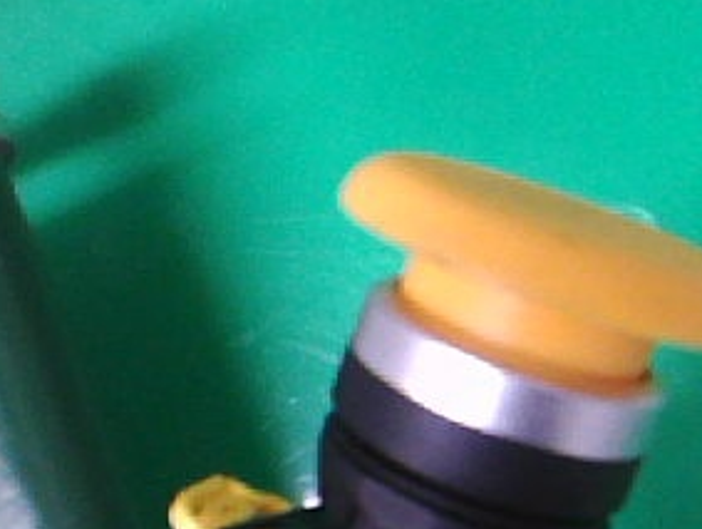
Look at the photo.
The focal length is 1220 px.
Q: How far from the camera would you say the spot at pixel [462, 495] is?
A: roughly 10.1 centimetres
Q: So how far away from us is the spot at pixel [209, 309] in this picture?
A: roughly 23.8 centimetres
Q: Tell me the distance from the camera to the spot at pixel [695, 68].
A: roughly 23.2 centimetres
